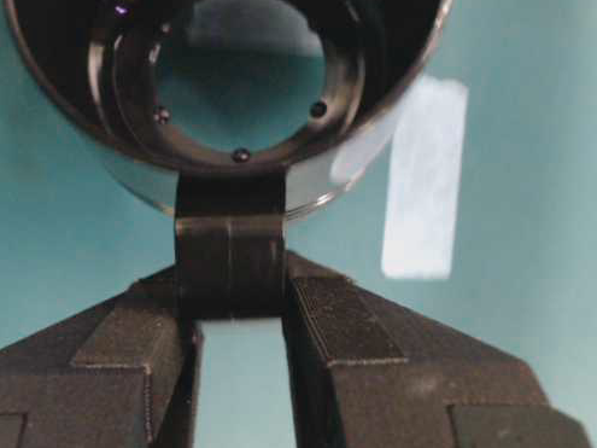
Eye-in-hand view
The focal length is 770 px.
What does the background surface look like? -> A plain teal surface
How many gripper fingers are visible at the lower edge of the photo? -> Two gripper fingers are visible.
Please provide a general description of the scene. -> A dark gripper reaches in from the bottom of the view toward a glossy, round, hollow object with a circular opening in its base. A dark block-shaped part lies between the gripper and the round object. The background is blue-green, with a pale rectangular patch to the right.
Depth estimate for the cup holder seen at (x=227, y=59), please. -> 19.6 cm
